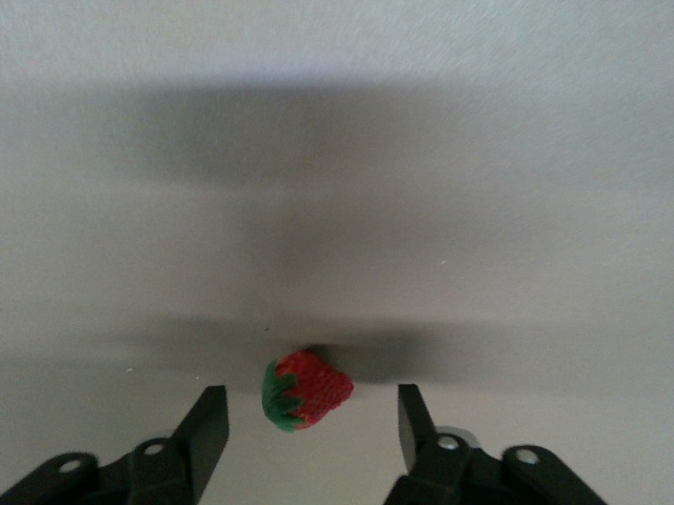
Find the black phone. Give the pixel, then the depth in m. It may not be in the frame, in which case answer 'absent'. absent
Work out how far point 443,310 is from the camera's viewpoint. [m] 0.161
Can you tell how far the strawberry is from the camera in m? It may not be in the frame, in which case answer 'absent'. 0.156
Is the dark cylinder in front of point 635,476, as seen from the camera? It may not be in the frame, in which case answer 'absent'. absent
